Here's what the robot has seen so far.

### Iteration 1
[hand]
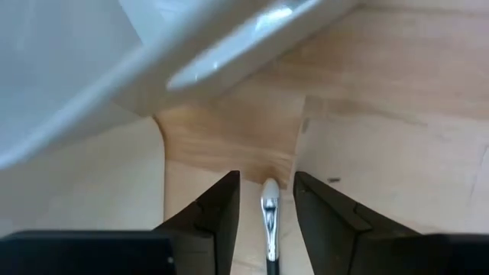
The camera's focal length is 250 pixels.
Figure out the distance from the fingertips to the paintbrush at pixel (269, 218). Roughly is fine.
around 0.02m

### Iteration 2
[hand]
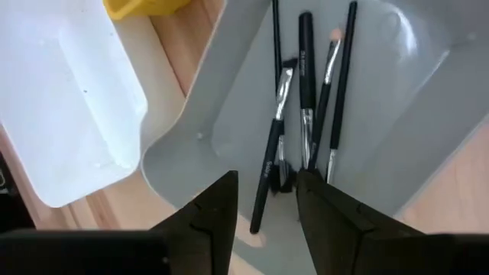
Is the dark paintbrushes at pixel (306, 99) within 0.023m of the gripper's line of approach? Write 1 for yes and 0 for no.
0
